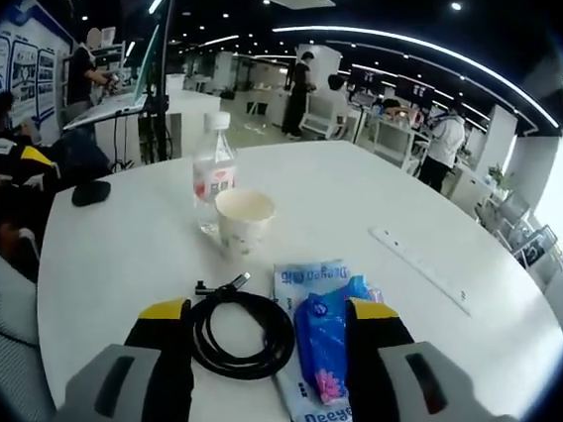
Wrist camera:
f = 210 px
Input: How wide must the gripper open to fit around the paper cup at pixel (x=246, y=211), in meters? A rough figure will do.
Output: 0.06
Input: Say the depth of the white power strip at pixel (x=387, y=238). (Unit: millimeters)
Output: 369
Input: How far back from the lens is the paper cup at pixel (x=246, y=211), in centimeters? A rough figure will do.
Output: 26
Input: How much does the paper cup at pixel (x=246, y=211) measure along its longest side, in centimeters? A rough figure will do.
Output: 8
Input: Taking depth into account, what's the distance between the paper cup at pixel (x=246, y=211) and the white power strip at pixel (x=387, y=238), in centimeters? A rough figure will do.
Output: 29
